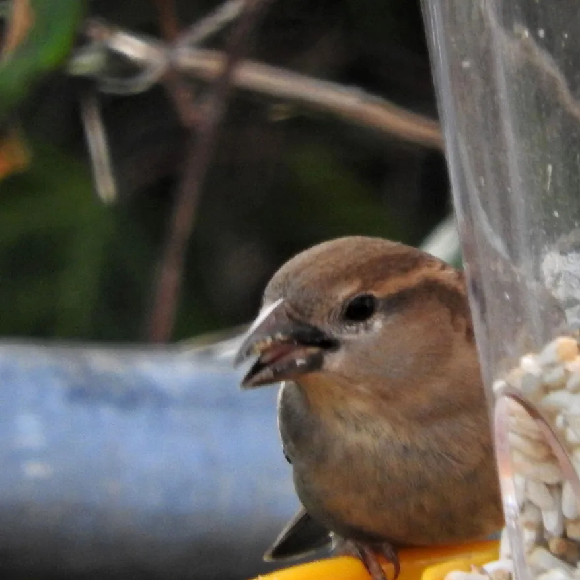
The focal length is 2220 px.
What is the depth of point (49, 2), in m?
0.47
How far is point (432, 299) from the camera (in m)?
0.38
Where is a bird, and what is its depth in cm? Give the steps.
Location: (377, 401)
Edge pixels: (339, 240), (398, 575)
Apparent size = sqrt((398 - 339)^2 + (575 - 240)^2) = 340 px
Real size ≈ 5.7 cm
Depth = focal length * real size / apparent size = 2220 * 5.7 / 340 = 37.2 cm
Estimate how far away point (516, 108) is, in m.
0.29
